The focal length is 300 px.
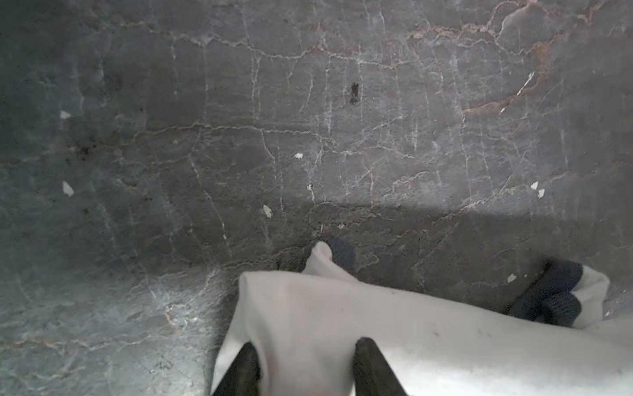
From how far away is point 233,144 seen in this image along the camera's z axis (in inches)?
4.94

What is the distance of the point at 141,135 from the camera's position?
113mm

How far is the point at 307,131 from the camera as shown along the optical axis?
13.6cm

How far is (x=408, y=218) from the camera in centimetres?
15.9

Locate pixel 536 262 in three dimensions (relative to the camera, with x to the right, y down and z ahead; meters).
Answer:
(0.141, 0.039, 0.195)

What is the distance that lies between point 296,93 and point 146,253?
89 mm

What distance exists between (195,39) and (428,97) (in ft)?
0.382

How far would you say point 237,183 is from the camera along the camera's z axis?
0.127 meters

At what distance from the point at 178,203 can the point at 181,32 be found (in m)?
0.064

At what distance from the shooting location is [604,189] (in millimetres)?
215

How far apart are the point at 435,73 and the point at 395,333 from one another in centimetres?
12.5

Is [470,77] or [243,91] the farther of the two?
[470,77]

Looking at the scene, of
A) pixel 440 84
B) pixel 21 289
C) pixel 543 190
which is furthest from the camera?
pixel 543 190

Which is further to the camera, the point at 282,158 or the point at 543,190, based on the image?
the point at 543,190

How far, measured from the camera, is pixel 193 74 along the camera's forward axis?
118 millimetres

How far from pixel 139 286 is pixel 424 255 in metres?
0.138

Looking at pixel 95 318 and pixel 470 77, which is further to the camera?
pixel 470 77

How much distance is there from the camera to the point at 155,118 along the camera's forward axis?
0.115m

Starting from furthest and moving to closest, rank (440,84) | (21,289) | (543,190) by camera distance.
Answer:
(543,190) → (440,84) → (21,289)

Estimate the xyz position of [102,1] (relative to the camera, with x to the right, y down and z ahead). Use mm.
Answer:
(-79, -68, 106)

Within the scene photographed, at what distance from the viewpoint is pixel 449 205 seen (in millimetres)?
168

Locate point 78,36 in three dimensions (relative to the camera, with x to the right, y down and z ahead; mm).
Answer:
(-87, -55, 104)

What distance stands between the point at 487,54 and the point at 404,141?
7.3 cm
